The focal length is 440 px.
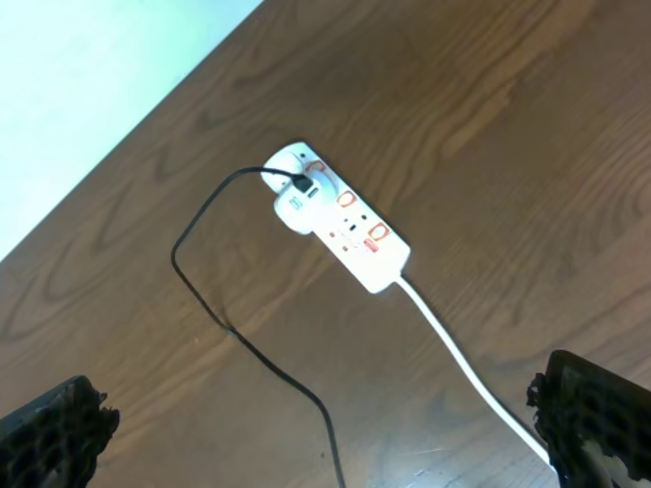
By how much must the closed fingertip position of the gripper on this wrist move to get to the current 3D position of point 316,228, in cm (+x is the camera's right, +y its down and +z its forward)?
(-0.6, -5.2, 41.1)

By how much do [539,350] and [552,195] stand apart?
0.530ft

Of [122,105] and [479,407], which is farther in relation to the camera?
[122,105]

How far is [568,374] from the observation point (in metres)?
0.083

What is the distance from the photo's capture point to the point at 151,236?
58.9 centimetres

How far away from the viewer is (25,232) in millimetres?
639

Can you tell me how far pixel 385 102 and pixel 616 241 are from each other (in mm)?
292

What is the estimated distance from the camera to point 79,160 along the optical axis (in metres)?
0.609

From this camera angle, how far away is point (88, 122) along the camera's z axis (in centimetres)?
57.3

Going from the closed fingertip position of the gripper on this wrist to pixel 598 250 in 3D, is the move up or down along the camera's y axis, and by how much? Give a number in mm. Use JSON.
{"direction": "up", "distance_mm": 28}

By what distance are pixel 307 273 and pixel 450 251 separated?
0.165 metres

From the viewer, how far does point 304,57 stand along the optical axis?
58.2cm

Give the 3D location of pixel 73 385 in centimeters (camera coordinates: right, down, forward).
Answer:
(-5.1, 2.9, 8.6)

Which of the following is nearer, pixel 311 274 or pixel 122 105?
pixel 311 274

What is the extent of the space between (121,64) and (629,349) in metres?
0.650

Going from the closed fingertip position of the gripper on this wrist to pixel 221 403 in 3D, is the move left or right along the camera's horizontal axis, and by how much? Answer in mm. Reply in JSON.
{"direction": "left", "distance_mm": 120}

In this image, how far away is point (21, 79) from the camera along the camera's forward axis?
0.472 meters

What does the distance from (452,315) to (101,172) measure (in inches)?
20.54

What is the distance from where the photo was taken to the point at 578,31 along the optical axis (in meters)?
0.499

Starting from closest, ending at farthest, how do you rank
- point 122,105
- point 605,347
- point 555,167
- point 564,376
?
point 564,376
point 605,347
point 555,167
point 122,105

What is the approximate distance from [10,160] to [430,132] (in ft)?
1.711

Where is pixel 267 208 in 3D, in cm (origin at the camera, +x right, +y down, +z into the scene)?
(-7.3, -4.5, 55.4)

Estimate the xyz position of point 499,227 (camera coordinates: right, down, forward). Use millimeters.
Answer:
(187, -18, 481)

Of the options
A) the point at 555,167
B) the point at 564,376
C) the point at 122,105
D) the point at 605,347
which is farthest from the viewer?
the point at 122,105

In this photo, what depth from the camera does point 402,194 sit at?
1.689 feet

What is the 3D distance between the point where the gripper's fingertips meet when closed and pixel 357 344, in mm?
410
